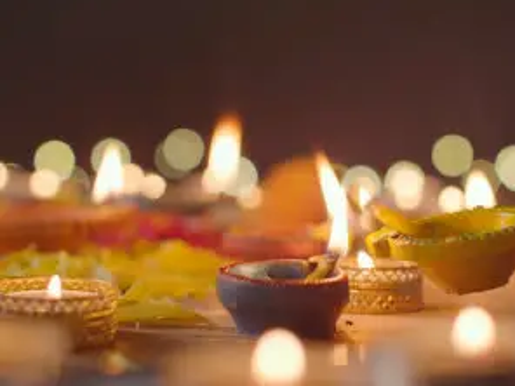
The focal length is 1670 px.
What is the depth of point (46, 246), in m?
0.968
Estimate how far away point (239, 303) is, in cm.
72.1
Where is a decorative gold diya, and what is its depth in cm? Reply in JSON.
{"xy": [460, 246], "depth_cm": 78.2}
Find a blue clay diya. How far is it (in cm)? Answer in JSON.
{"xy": [284, 296], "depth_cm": 71.3}
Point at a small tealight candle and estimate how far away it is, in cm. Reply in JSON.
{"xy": [53, 292], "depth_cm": 72.2}
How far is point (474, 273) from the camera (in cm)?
79.6
